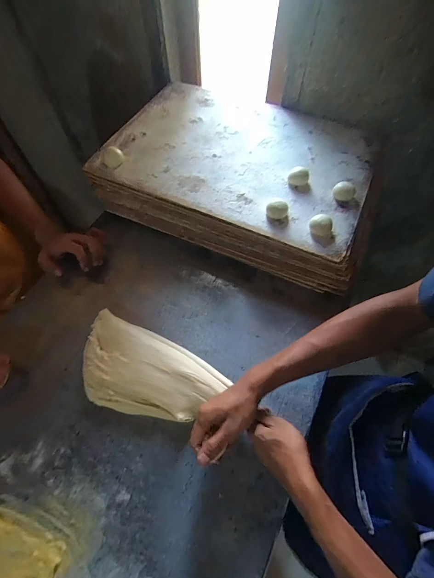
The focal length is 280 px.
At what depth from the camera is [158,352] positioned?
0.505m

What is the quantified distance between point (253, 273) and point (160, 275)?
8.26 inches

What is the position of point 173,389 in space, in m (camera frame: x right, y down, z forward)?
(-0.073, 0.169, 0.471)

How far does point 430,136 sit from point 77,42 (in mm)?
1114

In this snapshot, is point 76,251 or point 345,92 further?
point 345,92

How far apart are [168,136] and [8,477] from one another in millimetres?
757

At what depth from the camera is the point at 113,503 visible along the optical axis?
1.373 ft

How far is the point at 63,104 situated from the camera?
118.3 centimetres

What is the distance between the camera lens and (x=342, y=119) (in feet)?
2.470

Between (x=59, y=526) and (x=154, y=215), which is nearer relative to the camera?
(x=59, y=526)

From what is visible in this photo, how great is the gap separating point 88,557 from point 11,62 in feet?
5.210

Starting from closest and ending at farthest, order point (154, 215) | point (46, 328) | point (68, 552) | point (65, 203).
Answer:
point (68, 552) → point (46, 328) → point (154, 215) → point (65, 203)

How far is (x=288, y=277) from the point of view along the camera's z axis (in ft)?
1.993

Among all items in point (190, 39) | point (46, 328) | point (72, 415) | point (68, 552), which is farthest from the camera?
point (190, 39)

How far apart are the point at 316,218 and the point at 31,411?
24.62 inches

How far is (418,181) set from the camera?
2.526 ft

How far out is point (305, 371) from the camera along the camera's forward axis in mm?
417

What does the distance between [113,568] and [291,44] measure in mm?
1049

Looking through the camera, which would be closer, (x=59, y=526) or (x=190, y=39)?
(x=59, y=526)

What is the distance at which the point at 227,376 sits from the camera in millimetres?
510

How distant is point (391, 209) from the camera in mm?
843

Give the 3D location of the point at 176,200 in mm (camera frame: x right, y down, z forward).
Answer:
(-86, -189, 595)

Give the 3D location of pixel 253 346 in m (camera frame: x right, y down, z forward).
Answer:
(0.071, 0.112, 0.543)
